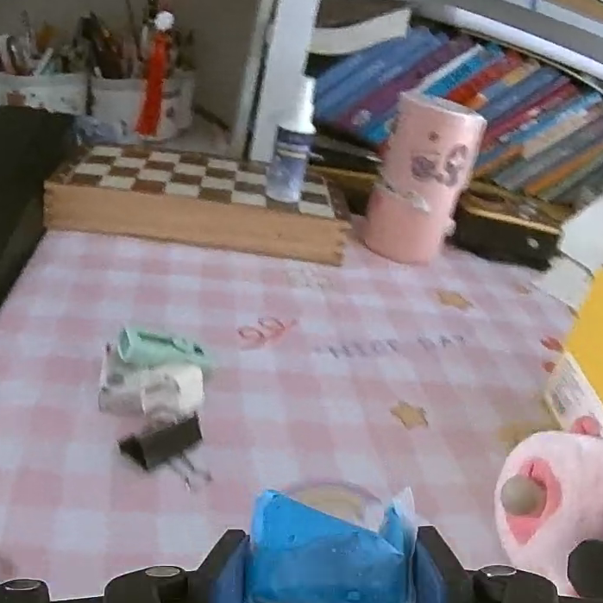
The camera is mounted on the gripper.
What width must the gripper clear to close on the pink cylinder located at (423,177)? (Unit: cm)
8 cm
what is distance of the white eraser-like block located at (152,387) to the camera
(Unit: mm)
353 mm
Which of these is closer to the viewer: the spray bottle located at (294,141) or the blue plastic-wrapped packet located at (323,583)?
the blue plastic-wrapped packet
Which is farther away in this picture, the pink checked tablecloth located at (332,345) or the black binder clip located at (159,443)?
the pink checked tablecloth
